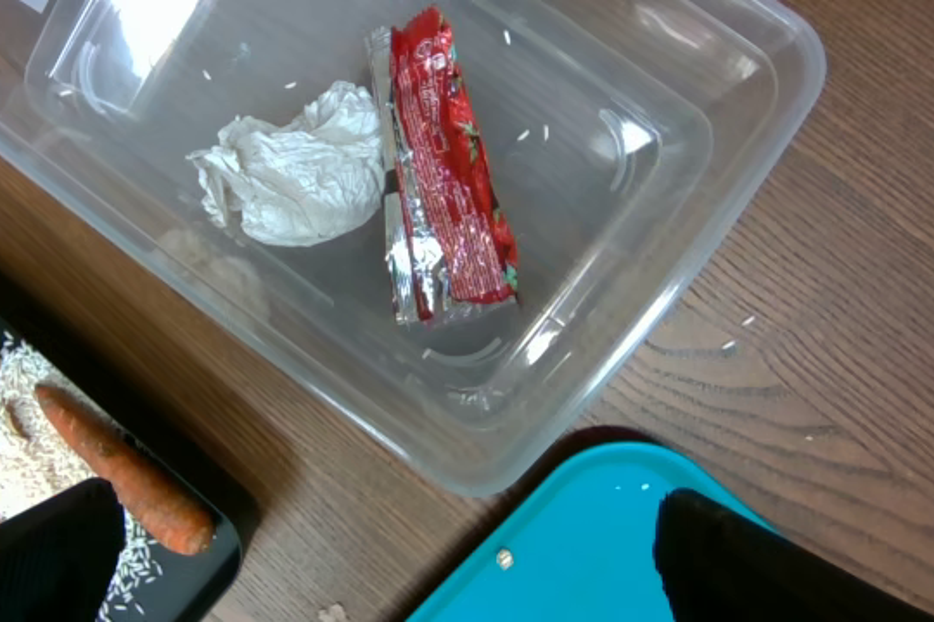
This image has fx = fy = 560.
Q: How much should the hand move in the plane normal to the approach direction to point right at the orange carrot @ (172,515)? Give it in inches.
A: The sideways and vertical offset from the gripper's axis to the orange carrot @ (172,515) is 4.4 in to the left and 5.9 in down.
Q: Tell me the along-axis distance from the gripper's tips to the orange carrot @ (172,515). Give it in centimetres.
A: Ignoring sideways offset, the orange carrot @ (172,515) is ahead of the fingertips along the approach axis by 14.2 cm.
